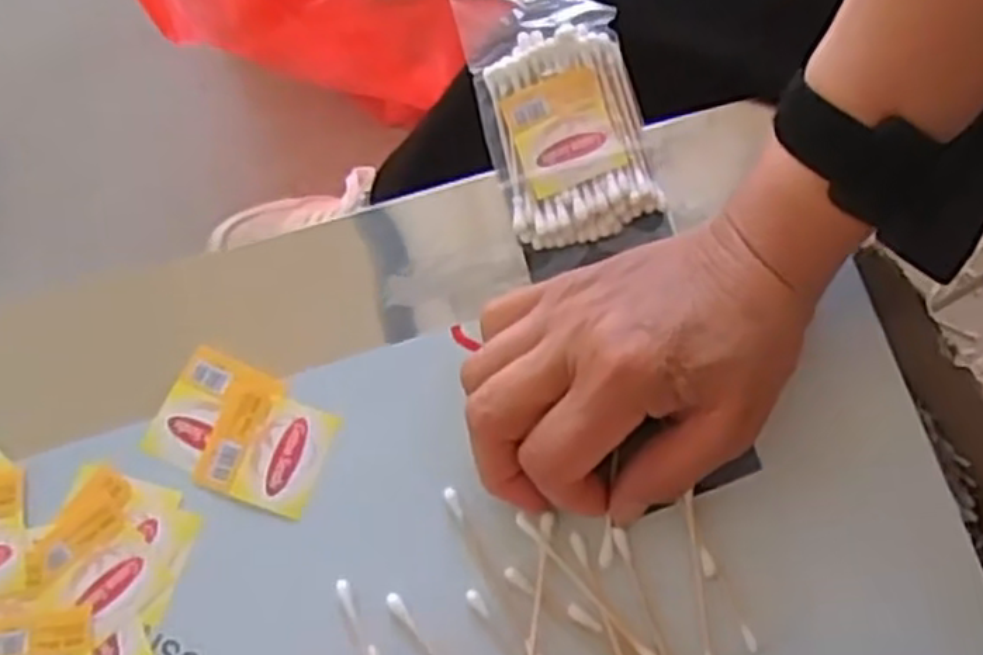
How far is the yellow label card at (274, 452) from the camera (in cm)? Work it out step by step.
Opposite edges: (279, 381), (231, 500)
Actual size ≈ 4.7 cm
Size in pixels = √((279 - 231)² + (500 - 381)²) = 128 px
Focal length ≈ 990 px
Distance = focal length · actual size / size in pixels = 990 · 4.7 / 128 = 36.4 cm
